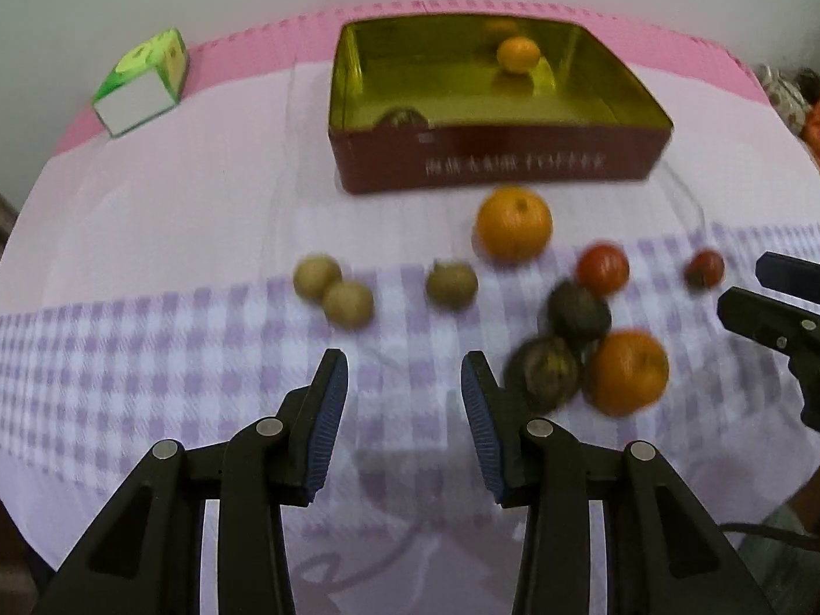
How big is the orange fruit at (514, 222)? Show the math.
Physical size ≈ 4.0 cm
Endpoints: (514, 186), (514, 263)
Apparent size = 263 − 186 = 77 px
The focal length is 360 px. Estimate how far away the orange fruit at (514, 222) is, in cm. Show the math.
Distance from the camera = focal length × physical size / apparent size = 360 × 4.0 / 77 = 18.7 cm
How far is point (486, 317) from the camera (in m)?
0.179
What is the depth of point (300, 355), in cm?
17.3
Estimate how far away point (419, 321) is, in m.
0.180
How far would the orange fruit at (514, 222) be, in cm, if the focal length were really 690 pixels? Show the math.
Distance from the camera = focal length × physical size / apparent size = 690 × 4.0 / 77 = 35.8 cm
